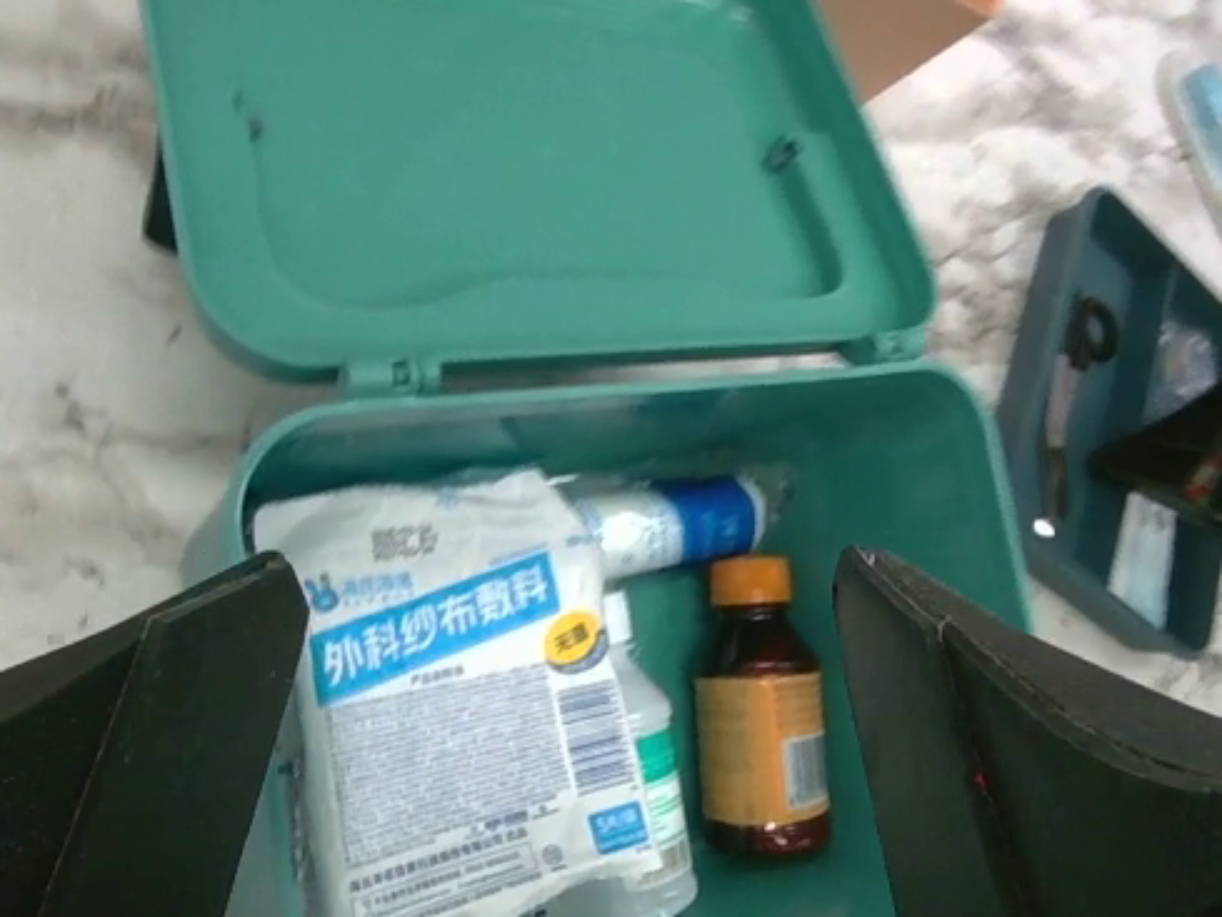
Q: Width across the blue label at (386, 645), please.
A: 1.5 centimeters
Q: Which is further off, the blue label at (386, 645) or the teal plastic medicine kit box at (496, 136)?
A: The teal plastic medicine kit box
